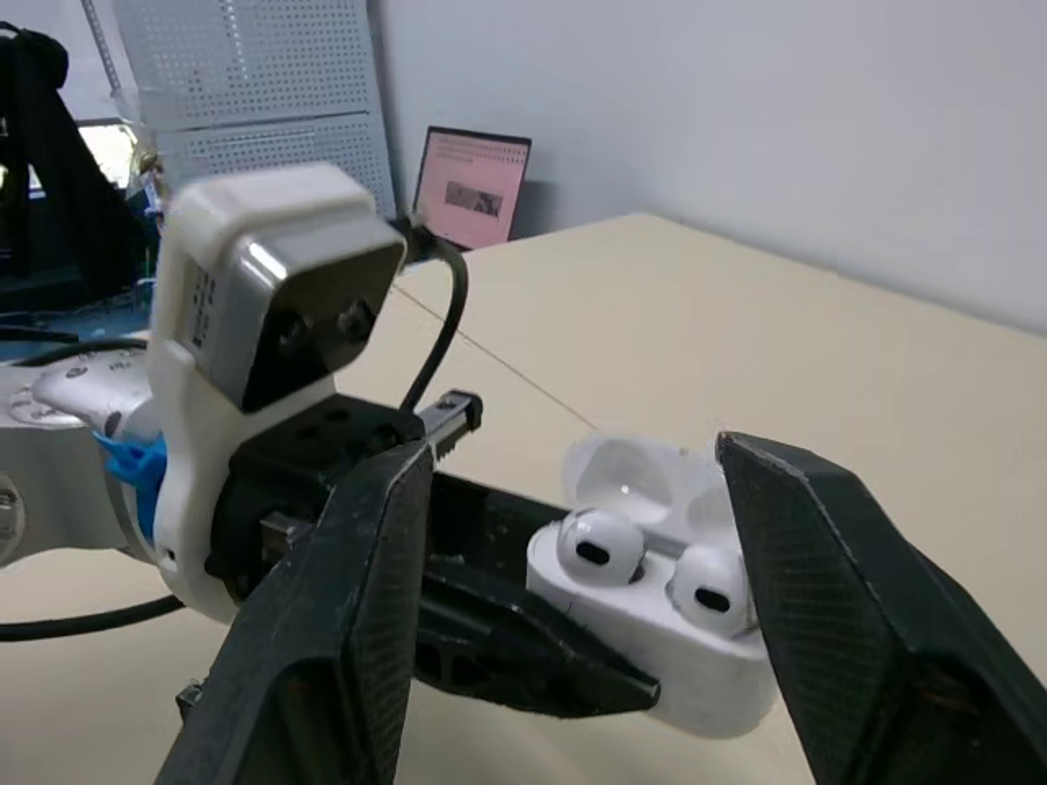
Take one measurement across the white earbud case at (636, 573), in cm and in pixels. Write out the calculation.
Actual size ≈ 5.8 cm
Endpoints: (602, 437), (674, 726)
Apparent size = √((674 - 602)² + (726 - 437)²) = 298 px
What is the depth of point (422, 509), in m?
0.096
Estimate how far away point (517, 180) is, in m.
1.091
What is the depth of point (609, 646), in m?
0.117
